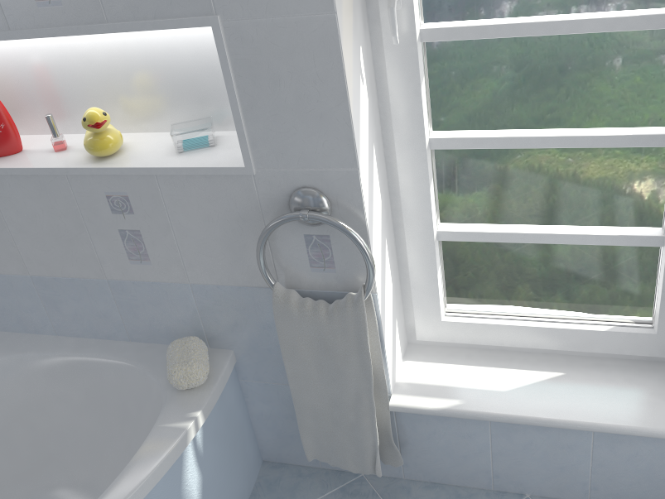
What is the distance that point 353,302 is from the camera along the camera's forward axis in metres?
1.72

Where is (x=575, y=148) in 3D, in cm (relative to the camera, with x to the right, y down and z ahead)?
(54, -22, 163)

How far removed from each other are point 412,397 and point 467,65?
0.85m

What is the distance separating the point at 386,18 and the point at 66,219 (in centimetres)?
97

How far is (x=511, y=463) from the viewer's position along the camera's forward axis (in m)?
1.95

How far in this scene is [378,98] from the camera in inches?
67.1

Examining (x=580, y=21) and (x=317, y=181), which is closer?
(x=580, y=21)

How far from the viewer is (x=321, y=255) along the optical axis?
174 cm

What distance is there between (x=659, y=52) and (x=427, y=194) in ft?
1.94

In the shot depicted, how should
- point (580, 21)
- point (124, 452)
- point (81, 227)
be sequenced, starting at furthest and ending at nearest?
1. point (124, 452)
2. point (81, 227)
3. point (580, 21)

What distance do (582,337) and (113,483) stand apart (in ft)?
3.96

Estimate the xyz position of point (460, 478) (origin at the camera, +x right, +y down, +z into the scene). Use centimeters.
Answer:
(36, 64, 204)

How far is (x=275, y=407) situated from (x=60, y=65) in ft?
3.55

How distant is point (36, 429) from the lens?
2168 mm

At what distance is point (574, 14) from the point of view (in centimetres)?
148

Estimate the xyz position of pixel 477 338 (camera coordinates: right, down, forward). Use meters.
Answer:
(0.39, 0.24, 1.99)

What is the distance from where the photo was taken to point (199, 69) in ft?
5.83

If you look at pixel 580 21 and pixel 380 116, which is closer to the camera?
pixel 580 21

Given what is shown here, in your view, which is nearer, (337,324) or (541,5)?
(541,5)

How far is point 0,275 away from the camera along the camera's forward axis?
83.2 inches

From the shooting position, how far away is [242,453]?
2087mm

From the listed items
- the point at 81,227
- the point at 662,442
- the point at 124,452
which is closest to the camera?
the point at 662,442

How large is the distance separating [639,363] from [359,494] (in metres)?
0.85
